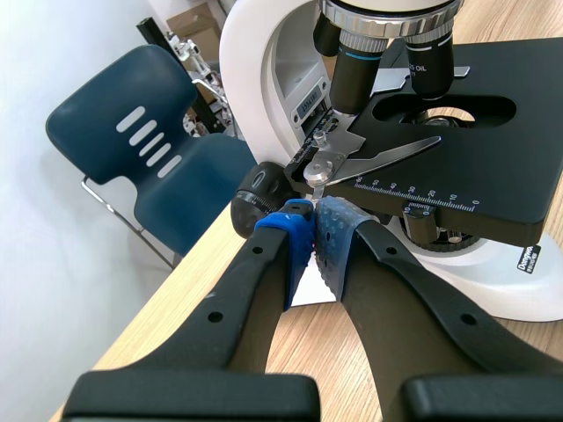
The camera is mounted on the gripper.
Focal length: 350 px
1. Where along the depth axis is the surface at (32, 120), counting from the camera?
~975 millimetres
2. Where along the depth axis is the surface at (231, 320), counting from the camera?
~69 millimetres
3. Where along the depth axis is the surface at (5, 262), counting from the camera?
~914 millimetres
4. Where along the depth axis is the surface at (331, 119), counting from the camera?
~234 millimetres
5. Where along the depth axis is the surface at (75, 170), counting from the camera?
~1056 millimetres
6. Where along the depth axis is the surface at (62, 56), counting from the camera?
~1070 millimetres
